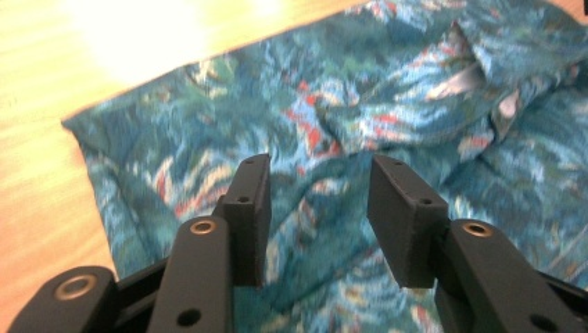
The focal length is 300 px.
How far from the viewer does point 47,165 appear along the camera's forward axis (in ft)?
0.567

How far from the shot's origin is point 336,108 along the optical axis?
191 millimetres

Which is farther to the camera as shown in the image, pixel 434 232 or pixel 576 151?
pixel 576 151

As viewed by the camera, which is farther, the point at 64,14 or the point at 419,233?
the point at 64,14

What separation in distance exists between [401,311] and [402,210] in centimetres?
7.1

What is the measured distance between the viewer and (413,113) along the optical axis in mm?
180

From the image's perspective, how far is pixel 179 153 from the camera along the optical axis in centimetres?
17.9

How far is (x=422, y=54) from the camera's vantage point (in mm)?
231

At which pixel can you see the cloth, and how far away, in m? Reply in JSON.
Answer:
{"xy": [361, 118], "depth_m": 0.180}

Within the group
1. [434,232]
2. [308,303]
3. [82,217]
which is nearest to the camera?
[434,232]

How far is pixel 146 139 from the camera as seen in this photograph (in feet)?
0.608

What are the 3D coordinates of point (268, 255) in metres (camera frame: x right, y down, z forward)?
(-0.011, 0.041, 0.138)

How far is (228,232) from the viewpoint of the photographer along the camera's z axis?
0.070 meters

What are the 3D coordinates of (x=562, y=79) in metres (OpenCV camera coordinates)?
(0.183, -0.058, 0.202)

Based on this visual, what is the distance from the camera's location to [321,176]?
158mm

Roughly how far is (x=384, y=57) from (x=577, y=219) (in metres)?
0.152

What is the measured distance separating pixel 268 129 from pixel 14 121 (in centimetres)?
16.7

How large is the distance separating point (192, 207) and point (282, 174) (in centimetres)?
5.0
